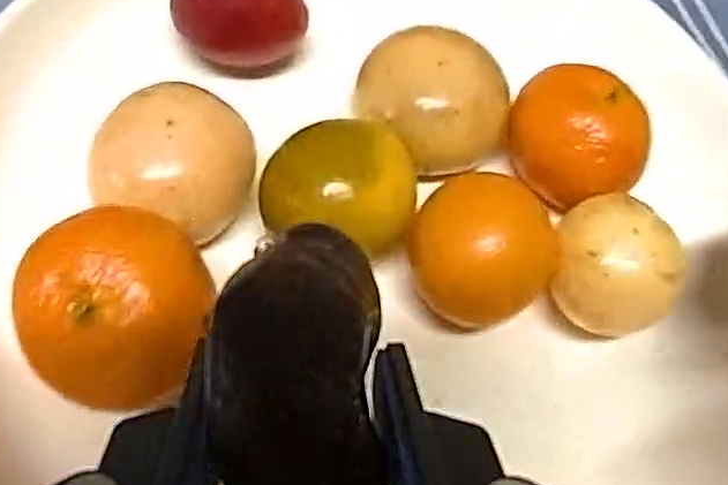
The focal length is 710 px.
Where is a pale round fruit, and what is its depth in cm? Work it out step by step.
Pixel: (172, 153)
Edge pixels: (101, 127), (252, 187)
Size in the image = sqrt((252 - 101)^2 + (187 - 127)^2) = 162 px
Physical size ≈ 4.1 cm
Depth = focal length * physical size / size in the image = 710 * 4.1 / 162 = 18.0 cm
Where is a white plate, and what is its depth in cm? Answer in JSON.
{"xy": [666, 429], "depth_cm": 17.0}
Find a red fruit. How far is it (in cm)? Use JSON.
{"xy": [237, 2], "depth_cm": 19.7}
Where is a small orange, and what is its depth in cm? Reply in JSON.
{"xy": [114, 294], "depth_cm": 13.8}
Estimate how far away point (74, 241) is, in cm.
14.1
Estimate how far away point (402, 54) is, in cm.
19.5
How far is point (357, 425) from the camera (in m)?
0.094
